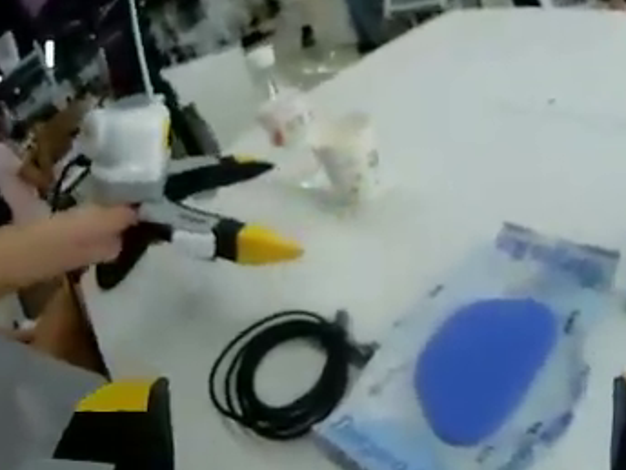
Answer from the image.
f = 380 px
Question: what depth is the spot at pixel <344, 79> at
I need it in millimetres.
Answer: Around 762 millimetres.

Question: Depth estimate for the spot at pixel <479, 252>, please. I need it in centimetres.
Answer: Around 27.6 centimetres.

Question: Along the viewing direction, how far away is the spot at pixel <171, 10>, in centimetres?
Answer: Around 419.1 centimetres.

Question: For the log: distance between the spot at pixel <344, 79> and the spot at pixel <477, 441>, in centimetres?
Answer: Around 73.3 centimetres.

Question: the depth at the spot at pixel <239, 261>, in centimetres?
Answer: Around 28.5 centimetres.

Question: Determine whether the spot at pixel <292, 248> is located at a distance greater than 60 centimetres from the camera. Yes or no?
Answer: No.

